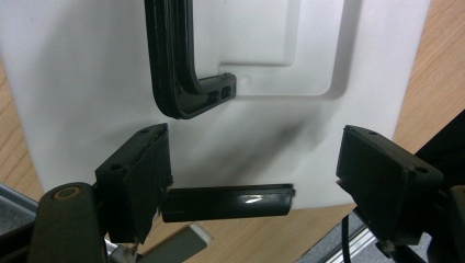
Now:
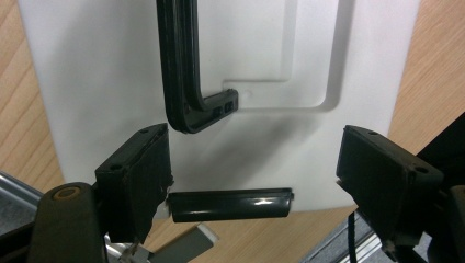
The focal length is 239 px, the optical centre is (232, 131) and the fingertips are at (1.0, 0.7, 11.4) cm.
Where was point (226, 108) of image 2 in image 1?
[223, 94]
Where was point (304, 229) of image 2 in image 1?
[303, 228]
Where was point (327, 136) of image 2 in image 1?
[331, 127]
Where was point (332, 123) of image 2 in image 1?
[338, 113]
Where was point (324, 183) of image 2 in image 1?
[327, 178]
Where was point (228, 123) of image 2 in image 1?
[225, 111]
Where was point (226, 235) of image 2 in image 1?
[221, 234]
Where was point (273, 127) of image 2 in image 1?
[274, 118]
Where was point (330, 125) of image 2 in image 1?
[335, 115]
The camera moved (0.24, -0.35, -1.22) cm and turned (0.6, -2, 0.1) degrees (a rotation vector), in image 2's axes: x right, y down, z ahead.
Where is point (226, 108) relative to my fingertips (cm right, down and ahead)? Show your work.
Same point in image 1: (223, 94)
Lens distortion: small
Corrected for the turn = (223, 94) rotated by (-0.6, 2, -0.1) degrees = (231, 97)
Parallax in y = 97 - 108 = -11 px
Pixels from centre = 97 - 131 = -34 px
Depth = (focal length · move down - pixels from centre · move ahead) / parallax = (239 · (-0.35) - (-34) · (-1.22)) / (-11) = (-83.65 - 41.48) / (-11) = -125.13 / (-11) = 11.4 cm
Right of the camera = (x - centre x) · depth / focal length = (226 - 232) · 11.4 / 239 = -0.3 cm
Down from the camera = (y - centre y) · depth / focal length = (108 - 131) · 11.4 / 239 = -1.1 cm
From the fingertips = (right, down, depth) - fingertips = (-0.3, -1.1, 11.4) - (1.0, 0.7, 11.4) = (-1.3, -1.8, 0.0) cm
Would closing now pinch that exact spot? maybe
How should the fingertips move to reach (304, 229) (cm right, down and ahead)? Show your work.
Same point in image 1: (303, 228)
Lens distortion: small
Corrected for the turn = (303, 228) rotated by (-0.6, 2, -0.1) degrees = (313, 232)
Parallax in x = 313 - 304 = 9 px, too small to triangulate
Estimated depth ≈ 18.0 cm
Right of the camera = (x - centre x) · depth / focal length = (304 - 232) · 18.0 / 239 = 5.4 cm
Down from the camera = (y - centre y) · depth / focal length = (229 - 131) · 18.0 / 239 = 7.4 cm
From the fingertips = (right, down, depth) - fingertips = (5.4, 7.4, 18.0) - (1.0, 0.7, 11.4) = (4.4, 6.7, 6.6) cm
Would closing now pinch that exact spot? no
